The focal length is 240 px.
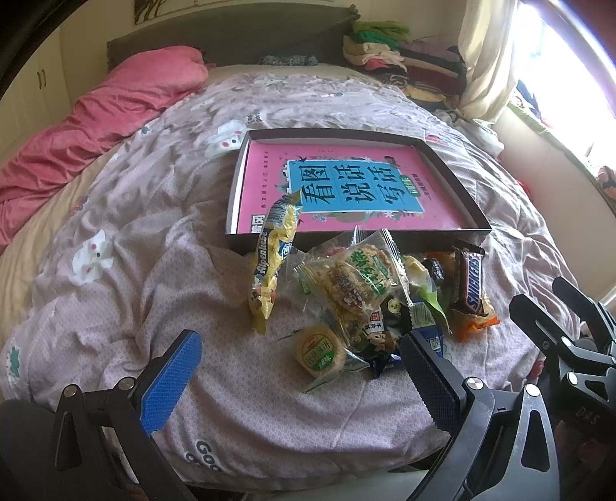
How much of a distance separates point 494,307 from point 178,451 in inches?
12.79

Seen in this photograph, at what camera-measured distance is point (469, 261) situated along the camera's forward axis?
7.54 inches

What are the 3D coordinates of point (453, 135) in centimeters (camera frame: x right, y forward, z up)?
(43.9, 51.5, 37.6)

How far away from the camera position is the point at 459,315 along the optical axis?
183mm

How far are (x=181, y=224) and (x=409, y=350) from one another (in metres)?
0.227

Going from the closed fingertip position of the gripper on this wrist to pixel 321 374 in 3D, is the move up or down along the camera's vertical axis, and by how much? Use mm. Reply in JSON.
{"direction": "down", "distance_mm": 40}

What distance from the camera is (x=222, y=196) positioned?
0.874 feet

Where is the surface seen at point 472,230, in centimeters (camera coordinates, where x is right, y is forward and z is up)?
(19.0, 21.6, 3.8)

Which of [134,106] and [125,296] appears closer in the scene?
[125,296]

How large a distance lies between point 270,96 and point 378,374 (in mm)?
687

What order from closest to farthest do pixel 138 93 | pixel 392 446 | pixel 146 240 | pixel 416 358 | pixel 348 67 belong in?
pixel 416 358, pixel 392 446, pixel 146 240, pixel 138 93, pixel 348 67

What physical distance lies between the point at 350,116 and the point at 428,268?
17.93 inches

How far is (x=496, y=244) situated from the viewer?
0.249m

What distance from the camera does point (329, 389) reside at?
158 millimetres

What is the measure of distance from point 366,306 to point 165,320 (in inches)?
5.99

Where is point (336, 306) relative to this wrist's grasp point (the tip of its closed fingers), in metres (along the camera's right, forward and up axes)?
(0.022, 0.026, 0.006)

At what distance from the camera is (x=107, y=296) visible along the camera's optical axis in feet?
0.577

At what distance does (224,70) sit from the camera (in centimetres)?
112.2

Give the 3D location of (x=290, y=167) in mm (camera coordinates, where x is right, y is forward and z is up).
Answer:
(-17, 311, 134)

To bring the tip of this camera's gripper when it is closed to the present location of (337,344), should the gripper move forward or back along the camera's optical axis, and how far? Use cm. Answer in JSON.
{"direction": "forward", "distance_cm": 2.2}

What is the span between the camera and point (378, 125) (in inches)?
18.33

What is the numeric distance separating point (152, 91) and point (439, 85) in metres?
1.836

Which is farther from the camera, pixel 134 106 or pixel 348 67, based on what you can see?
pixel 348 67

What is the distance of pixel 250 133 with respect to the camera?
12.84 inches

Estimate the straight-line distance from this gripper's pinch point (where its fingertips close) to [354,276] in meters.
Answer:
0.050

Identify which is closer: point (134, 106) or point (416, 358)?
point (416, 358)

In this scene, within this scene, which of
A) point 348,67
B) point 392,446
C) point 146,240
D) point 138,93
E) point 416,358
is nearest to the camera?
point 416,358
